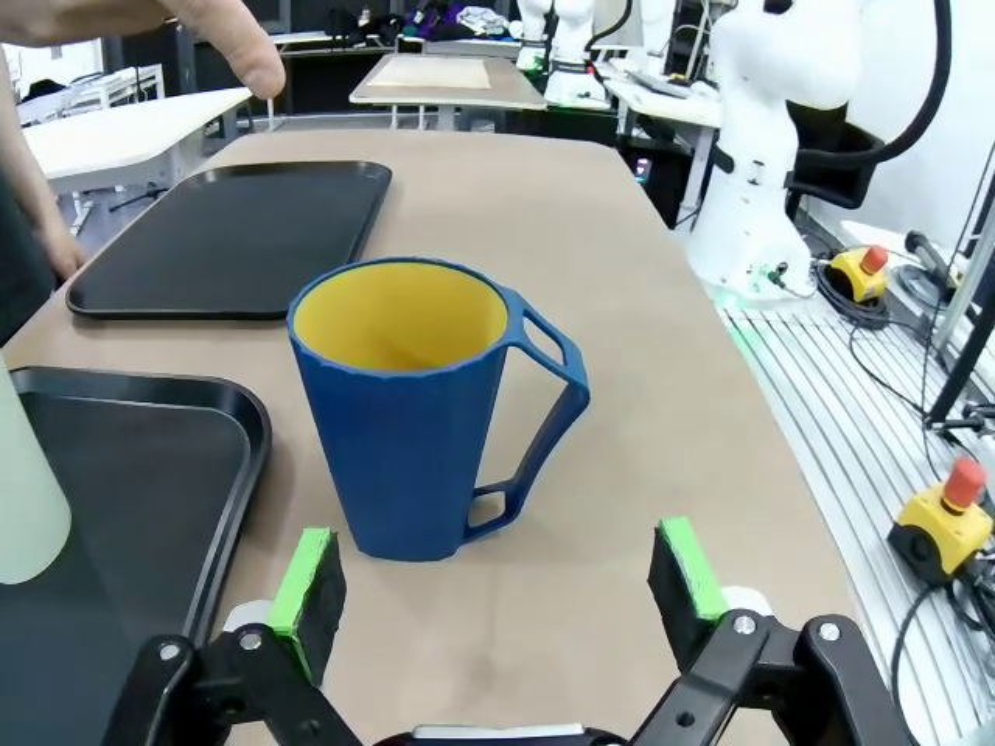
the mug at (401,341) camera distance ... 0.239 metres.
